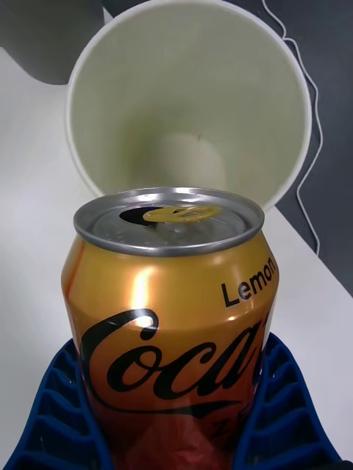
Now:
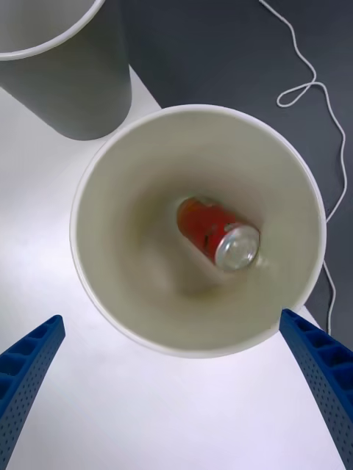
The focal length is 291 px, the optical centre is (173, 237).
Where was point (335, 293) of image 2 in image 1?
[319, 243]
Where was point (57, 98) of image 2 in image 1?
[35, 22]
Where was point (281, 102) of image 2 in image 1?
hidden
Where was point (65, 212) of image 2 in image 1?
[52, 158]
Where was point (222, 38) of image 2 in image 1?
out of view
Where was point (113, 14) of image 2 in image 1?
out of view
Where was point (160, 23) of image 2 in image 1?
out of view
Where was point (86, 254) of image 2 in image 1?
[85, 154]
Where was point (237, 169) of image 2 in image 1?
[222, 78]
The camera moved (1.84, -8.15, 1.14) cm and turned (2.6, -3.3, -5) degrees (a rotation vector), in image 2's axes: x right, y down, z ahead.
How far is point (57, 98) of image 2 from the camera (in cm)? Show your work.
In image 1: (35, 22)
Lens distortion: too large to triangulate
Depth ≈ 34.0 cm
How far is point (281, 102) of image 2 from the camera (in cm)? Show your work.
In image 1: hidden, so can't triangulate
Depth ≈ 106.3 cm
